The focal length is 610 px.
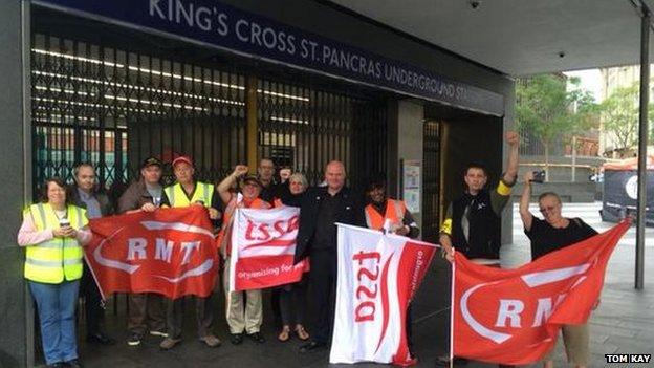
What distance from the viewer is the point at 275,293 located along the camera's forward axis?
6.47 metres

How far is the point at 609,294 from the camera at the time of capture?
848 cm

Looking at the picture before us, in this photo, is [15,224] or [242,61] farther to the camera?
[242,61]

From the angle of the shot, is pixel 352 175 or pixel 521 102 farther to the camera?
pixel 521 102

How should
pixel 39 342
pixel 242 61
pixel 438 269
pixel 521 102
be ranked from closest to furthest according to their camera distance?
1. pixel 39 342
2. pixel 242 61
3. pixel 438 269
4. pixel 521 102

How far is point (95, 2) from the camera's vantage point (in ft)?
16.0

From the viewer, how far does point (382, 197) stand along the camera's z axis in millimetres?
5570

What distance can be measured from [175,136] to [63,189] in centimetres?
256

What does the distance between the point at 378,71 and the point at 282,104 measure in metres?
1.44

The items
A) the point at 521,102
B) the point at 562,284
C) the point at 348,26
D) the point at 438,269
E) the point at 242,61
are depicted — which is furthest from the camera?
the point at 521,102

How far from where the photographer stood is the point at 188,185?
566cm

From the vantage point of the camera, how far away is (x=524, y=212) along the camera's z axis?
472 centimetres

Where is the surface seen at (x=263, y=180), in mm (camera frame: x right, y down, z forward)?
(-684, -34, 6539)

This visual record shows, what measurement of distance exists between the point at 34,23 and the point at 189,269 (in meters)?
2.64

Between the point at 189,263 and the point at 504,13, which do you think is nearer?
the point at 189,263

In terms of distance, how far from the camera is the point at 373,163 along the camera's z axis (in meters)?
10.5

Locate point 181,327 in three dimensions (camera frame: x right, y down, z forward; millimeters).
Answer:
(-1491, 1475, 6230)

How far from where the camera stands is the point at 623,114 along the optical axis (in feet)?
129

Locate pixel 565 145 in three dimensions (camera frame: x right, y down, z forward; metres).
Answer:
(17.88, -2.91, 45.47)

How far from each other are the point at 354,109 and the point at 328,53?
2.88 meters

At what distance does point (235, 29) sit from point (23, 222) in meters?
2.75

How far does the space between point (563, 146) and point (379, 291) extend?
45.2 meters

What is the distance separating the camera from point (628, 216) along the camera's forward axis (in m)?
4.97
